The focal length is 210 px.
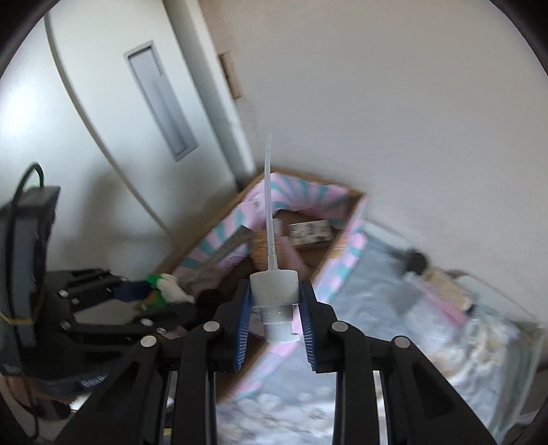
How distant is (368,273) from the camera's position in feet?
0.94

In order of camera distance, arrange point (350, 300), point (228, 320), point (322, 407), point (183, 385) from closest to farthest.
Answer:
point (183, 385) < point (228, 320) < point (322, 407) < point (350, 300)

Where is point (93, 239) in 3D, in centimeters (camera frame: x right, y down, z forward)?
(-26.1, 0.7, 22.7)

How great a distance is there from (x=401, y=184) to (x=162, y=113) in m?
0.34

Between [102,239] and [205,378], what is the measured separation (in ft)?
0.99

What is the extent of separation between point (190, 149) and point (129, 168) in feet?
0.34

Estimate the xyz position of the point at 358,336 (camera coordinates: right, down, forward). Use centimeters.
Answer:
(3.2, 3.9, 6.9)

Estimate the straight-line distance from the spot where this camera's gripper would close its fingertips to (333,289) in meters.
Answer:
0.17

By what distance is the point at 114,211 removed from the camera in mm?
242

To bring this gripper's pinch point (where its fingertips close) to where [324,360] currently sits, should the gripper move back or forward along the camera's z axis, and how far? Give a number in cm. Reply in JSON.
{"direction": "back", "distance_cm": 6.5}

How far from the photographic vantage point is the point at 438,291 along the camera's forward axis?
22.9 cm

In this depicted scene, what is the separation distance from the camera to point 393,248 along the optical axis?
295 millimetres

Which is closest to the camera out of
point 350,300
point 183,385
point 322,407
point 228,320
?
point 183,385

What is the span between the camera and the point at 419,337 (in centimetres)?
21.0

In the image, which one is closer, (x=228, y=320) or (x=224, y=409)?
(x=228, y=320)

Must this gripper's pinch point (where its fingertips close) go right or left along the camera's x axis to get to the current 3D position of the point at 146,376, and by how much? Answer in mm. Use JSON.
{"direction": "left", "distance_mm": 43}

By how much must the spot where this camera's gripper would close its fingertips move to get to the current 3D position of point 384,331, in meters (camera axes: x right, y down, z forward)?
(0.148, 0.093, 0.102)

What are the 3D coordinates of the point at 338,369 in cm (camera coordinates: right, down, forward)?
(2.4, 5.0, 6.4)

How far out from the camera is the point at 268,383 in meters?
0.23

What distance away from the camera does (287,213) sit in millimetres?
372

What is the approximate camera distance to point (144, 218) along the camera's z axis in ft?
0.94

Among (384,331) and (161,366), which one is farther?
(384,331)

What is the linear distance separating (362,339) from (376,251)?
26.8cm

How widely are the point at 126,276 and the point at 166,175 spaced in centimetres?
18.4

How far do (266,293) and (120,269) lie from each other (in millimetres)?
302

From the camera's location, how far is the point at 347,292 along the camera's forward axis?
27.9 centimetres

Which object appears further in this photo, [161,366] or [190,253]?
[190,253]
